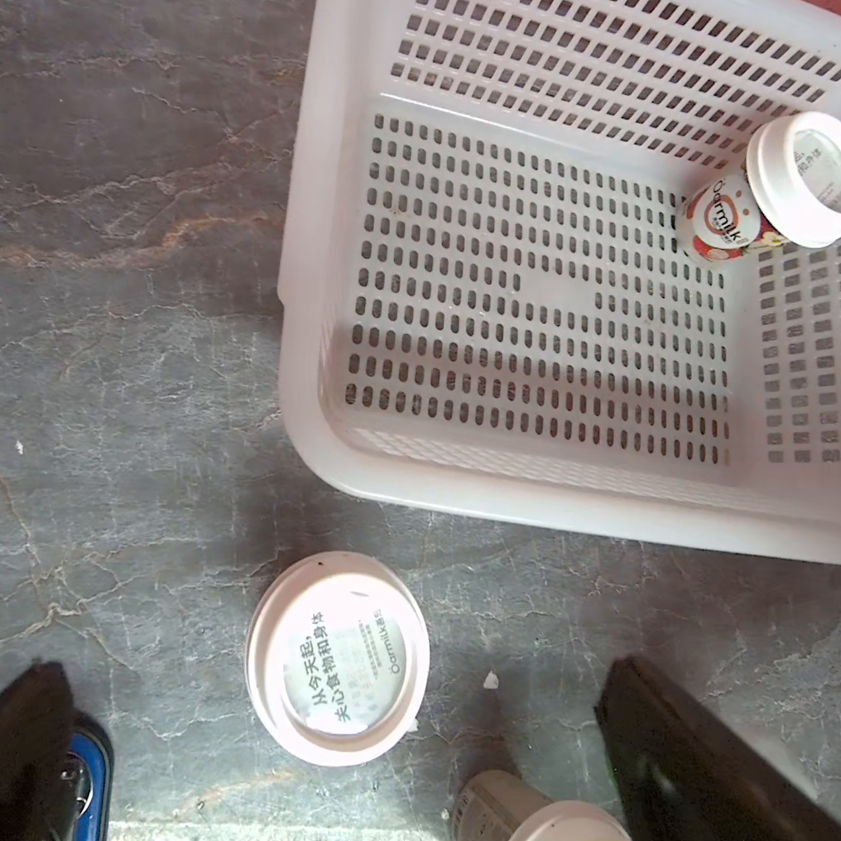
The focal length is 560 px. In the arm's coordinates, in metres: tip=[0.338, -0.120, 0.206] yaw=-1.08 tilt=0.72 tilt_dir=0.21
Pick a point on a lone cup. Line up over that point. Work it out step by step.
Lone cup: at (335, 657)
Spot straight below the gripper: (245, 568)
Offset right in the image ≈ 0.031 m
Offset up in the image ≈ -0.025 m
Image right, in the arm's axes = (cos(yaw), sin(yaw)) = (cos(-1.08), sin(-1.08)) = (0.471, -0.882)
Image up, in the arm's axes = (-sin(yaw), cos(yaw)) = (0.882, 0.471)
Move = offset right × image right + offset up × image up = 0.031 × (0.471, -0.882) + (-0.025) × (0.882, 0.471) = (-0.007, -0.039) m
Target = tip + move = (0.338, -0.120) + (-0.007, -0.039) = (0.331, -0.159) m
Length of the move = √((-0.007)² + (-0.039)²) = 0.040 m
Already lined up (within 0.02 m)? 0.040 ≥ 0.02, so no
